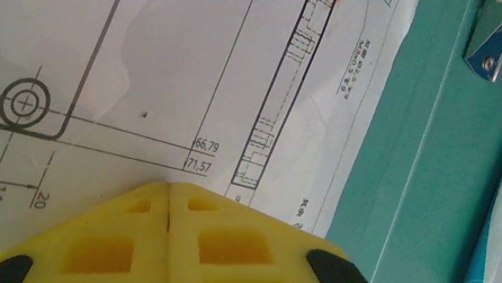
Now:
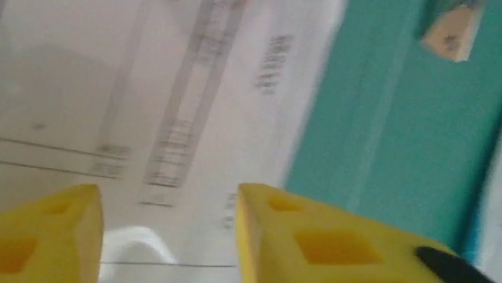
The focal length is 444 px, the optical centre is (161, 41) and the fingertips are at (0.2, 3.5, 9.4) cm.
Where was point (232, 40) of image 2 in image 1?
[320, 39]
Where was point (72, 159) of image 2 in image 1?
[168, 152]
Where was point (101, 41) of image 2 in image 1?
[211, 28]
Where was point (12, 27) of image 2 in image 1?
[137, 2]
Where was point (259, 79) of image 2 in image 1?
[339, 82]
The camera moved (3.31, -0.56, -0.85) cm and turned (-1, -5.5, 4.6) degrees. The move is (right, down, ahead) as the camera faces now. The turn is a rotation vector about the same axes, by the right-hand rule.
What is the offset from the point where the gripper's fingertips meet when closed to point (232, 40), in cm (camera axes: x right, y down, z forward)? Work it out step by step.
Same point in image 1: (320, 39)
Lens distortion: small
Corrected for the turn = (320, 39) rotated by (1, 5.5, -4.6) degrees = (369, 16)
Disparity in x = 369 − 232 = 137 px
Pixels from centre = 369 − 161 = 208 px
Depth = (focal length × move right − pixels from centre × move ahead) / disparity = (444 × 3.31 − 208 × (-0.85)) / 137 = (1469.64 − (-176.8)) / 137 = 1646.44 / 137 = 12.0 cm
Right of the camera = (x − centre x) × depth / focal length = (232 − 161) × 12.0 / 444 = 1.9 cm
Down from the camera = (y − centre y) × depth / focal length = (40 − 41) × 12.0 / 444 = 0.0 cm
From the fingertips = (right, down, depth) − fingertips = (1.9, 0.0, 12.0) − (0.2, 3.5, 9.4) = (1.7, -3.5, 2.6) cm
Between the fingers? no
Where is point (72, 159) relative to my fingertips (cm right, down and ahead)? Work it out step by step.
Same point in image 1: (168, 152)
Lens distortion: small
Corrected for the turn = (168, 152) rotated by (1, 5.5, -4.6) degrees = (219, 142)
Disparity in x = 219 − 72 = 147 px
Pixels from centre = 219 − 161 = 58 px
Depth = (focal length × move right − pixels from centre × move ahead) / disparity = (444 × 3.31 − 58 × (-0.85)) / 147 = (1469.64 − (-49.3)) / 147 = 1518.94 / 147 = 10.3 cm
Right of the camera = (x − centre x) × depth / focal length = (72 − 161) × 10.3 / 444 = -2.1 cm
Down from the camera = (y − centre y) × depth / focal length = (159 − 41) × 10.3 / 444 = 2.7 cm
From the fingertips = (right, down, depth) − fingertips = (-2.1, 2.7, 10.3) − (0.2, 3.5, 9.4) = (-2.3, -0.8, 0.9) cm
Between the fingers? maybe
